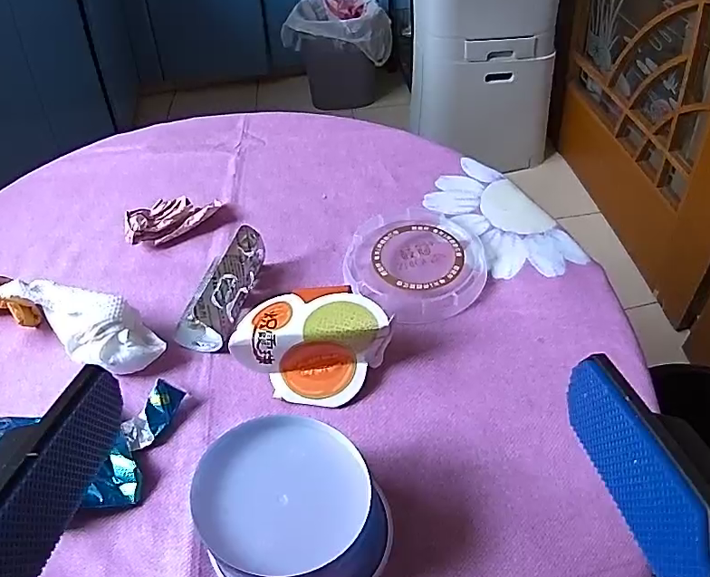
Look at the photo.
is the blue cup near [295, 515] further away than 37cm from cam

Nope

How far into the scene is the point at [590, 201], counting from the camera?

129.8cm

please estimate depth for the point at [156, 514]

24.9cm

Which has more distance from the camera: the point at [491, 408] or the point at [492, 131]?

The point at [492, 131]

